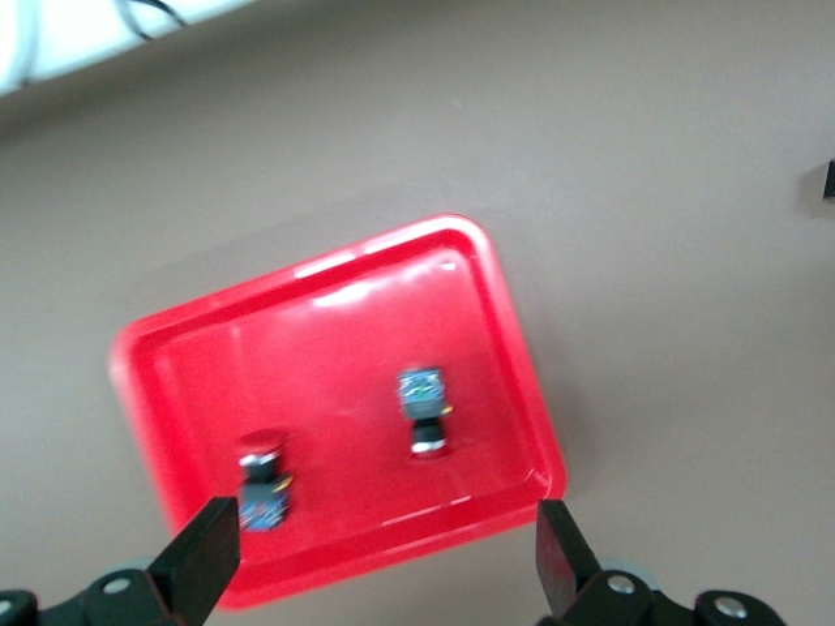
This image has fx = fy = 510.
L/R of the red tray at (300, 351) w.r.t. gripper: left
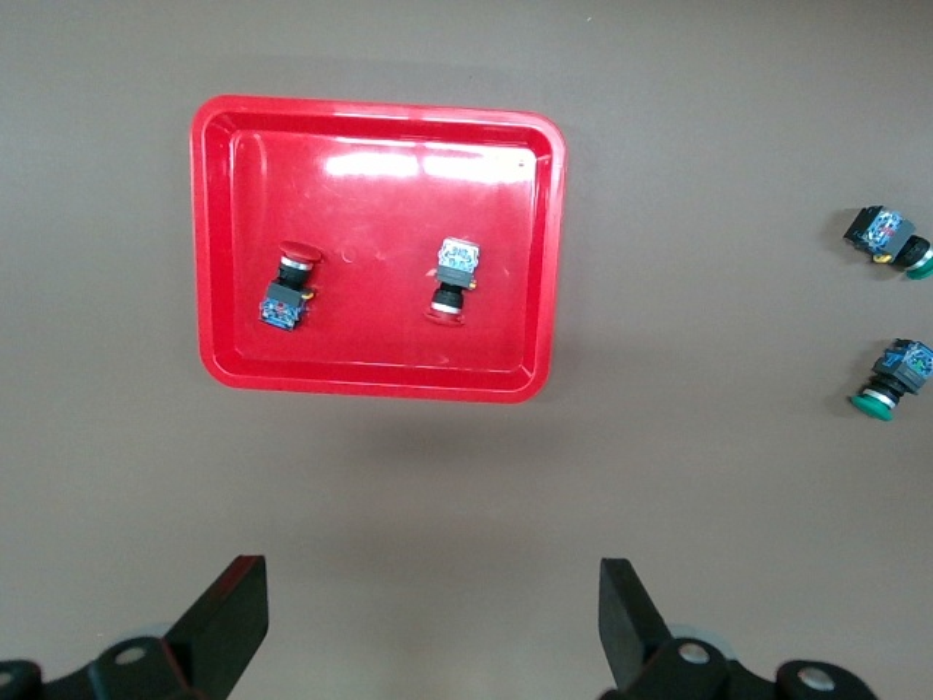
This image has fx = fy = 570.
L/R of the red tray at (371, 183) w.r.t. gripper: left
